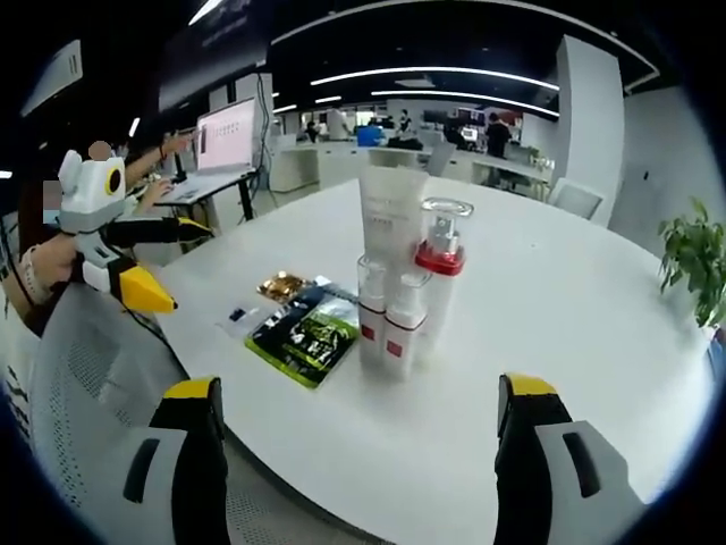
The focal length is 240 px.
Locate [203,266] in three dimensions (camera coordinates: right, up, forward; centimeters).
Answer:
(-32.7, 1.5, 42.9)

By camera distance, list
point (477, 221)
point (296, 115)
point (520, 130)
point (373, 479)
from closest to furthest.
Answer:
point (373, 479) < point (477, 221) < point (520, 130) < point (296, 115)

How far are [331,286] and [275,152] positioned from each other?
11.474 feet

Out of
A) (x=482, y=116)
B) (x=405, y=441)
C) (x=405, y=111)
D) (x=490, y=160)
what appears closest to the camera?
(x=405, y=441)

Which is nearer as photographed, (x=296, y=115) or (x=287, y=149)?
(x=287, y=149)

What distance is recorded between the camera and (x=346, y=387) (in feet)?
0.722

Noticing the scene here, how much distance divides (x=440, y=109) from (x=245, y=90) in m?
3.592

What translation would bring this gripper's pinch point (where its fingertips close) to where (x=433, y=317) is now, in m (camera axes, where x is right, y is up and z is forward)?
(0.051, 0.018, 0.066)

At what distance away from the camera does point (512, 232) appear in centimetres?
53.3

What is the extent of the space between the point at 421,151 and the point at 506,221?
1996 millimetres

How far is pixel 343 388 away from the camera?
0.219 metres

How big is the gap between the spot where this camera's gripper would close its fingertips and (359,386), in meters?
0.110

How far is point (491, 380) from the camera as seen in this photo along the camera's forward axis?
211 millimetres

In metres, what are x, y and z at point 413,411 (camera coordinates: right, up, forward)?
(0.051, -0.129, 0.195)

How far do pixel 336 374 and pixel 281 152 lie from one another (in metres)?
3.616

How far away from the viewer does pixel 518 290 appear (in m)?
0.336

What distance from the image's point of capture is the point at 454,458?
149 millimetres

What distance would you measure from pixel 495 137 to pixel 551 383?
12.765 feet

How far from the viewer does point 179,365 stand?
9.17 inches

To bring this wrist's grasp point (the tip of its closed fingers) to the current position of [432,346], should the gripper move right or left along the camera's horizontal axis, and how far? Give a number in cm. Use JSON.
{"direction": "right", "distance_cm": 5.9}

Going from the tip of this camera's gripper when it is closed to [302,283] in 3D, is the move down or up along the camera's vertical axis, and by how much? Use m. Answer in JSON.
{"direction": "up", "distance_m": 0.040}

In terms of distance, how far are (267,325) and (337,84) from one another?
538.0cm

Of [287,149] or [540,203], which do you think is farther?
[287,149]

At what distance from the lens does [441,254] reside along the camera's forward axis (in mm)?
174

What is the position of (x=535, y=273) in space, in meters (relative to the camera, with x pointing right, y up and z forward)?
(0.343, 0.001, 0.375)

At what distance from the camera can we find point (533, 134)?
2630 mm
